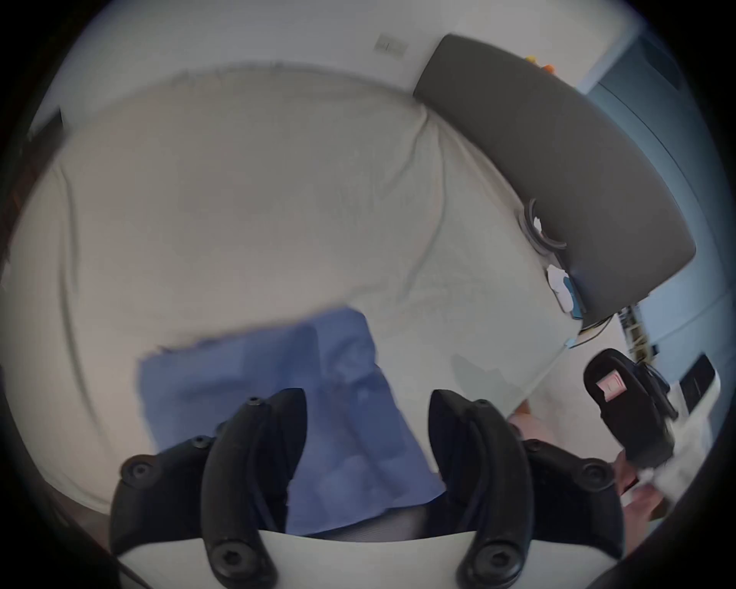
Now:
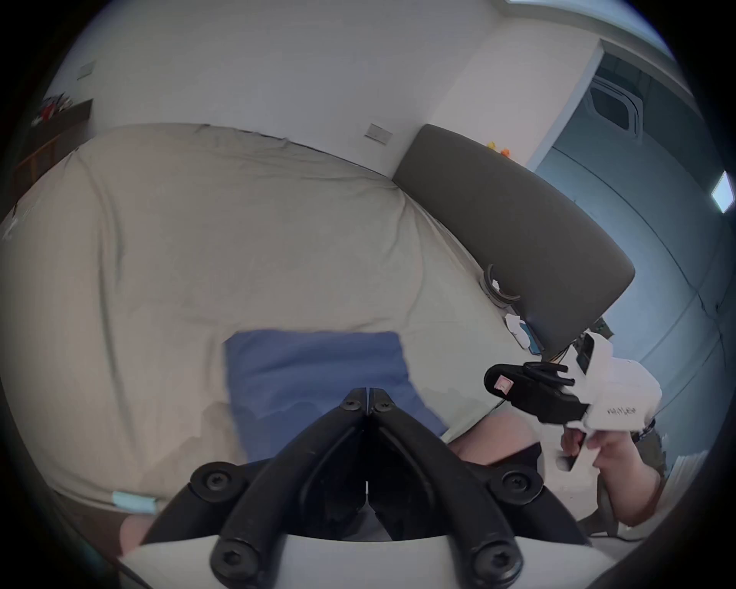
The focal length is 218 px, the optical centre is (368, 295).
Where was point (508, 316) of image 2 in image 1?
[551, 269]
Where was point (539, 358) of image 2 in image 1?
[580, 323]
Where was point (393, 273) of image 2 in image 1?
[397, 210]
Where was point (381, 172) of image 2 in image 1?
[398, 86]
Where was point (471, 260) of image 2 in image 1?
[510, 190]
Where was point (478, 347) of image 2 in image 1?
[509, 317]
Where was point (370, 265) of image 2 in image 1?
[362, 202]
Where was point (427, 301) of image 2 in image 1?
[444, 250]
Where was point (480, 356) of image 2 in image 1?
[509, 330]
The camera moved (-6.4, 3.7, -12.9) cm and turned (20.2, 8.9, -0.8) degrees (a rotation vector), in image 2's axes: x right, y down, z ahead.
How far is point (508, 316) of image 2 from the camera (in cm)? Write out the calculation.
Match in image 1: (551, 269)
Lens distortion: too large to triangulate
Depth by eye ≈ 63.4 cm
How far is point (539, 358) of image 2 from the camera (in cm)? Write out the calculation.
Match in image 1: (580, 323)
Lens distortion: too large to triangulate
Depth by eye ≈ 61.8 cm
